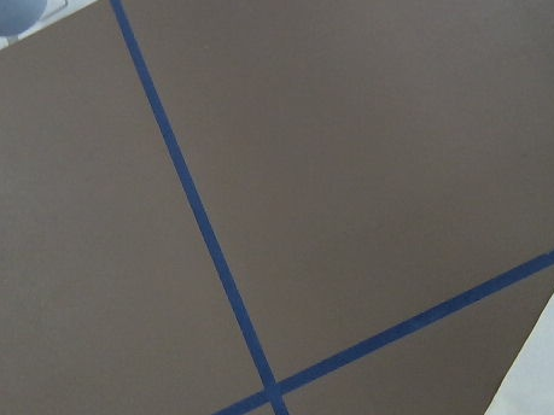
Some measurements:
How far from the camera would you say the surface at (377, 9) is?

53.6 cm.

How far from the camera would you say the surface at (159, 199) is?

52.0 cm.

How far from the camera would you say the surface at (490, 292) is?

43.8 cm.

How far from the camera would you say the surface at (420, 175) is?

48.0 cm.

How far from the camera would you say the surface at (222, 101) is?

53.8 cm.

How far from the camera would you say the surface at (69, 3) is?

75.6 cm.

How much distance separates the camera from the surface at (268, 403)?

44.3 cm.

